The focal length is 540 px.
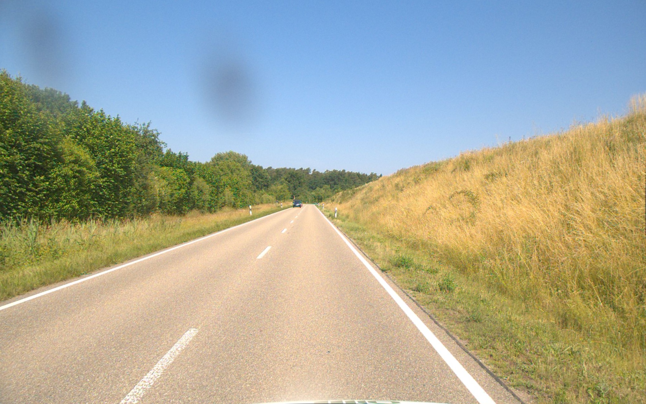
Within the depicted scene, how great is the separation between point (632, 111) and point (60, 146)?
79.3 feet

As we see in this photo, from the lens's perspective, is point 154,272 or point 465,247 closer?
point 154,272

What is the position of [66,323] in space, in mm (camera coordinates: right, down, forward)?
(-3185, 1447, 6606)

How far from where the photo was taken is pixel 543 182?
14900mm

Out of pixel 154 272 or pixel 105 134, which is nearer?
pixel 154 272

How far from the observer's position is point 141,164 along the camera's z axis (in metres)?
39.1

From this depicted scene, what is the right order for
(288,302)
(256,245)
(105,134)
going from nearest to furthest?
(288,302) → (256,245) → (105,134)

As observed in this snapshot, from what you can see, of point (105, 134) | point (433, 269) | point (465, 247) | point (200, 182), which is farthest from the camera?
point (200, 182)

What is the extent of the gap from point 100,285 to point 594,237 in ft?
28.9

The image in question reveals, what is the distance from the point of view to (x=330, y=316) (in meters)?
7.24

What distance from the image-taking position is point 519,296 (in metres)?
8.92

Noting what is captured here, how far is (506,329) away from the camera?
6.66m

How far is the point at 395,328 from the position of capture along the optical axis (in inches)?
265

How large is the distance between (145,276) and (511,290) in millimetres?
7009

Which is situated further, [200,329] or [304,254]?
[304,254]

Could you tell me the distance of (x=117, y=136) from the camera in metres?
32.7

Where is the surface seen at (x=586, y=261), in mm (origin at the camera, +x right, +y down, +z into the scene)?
(3835, 881, 8073)

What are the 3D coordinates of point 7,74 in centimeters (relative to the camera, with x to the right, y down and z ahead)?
(-2505, -927, 4247)

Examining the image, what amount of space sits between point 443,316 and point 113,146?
98.1 feet

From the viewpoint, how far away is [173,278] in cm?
1045

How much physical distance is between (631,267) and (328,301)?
4.73 m

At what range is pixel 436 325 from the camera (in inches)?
271

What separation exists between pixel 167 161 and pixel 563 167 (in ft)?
142
